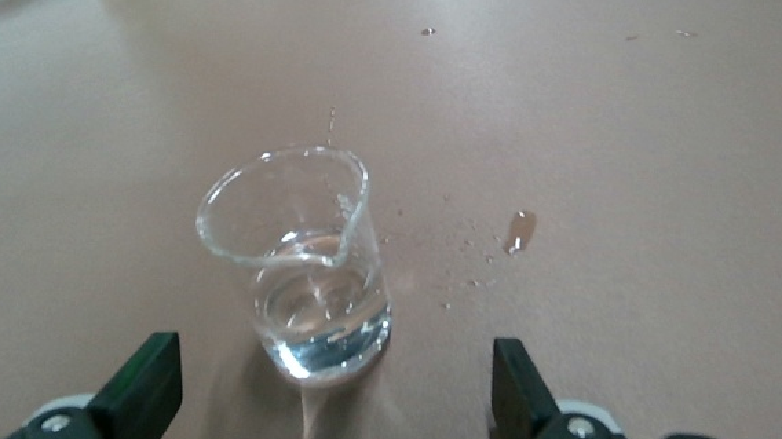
The cup seen at (285, 213) is approximately 2.2 in in width.
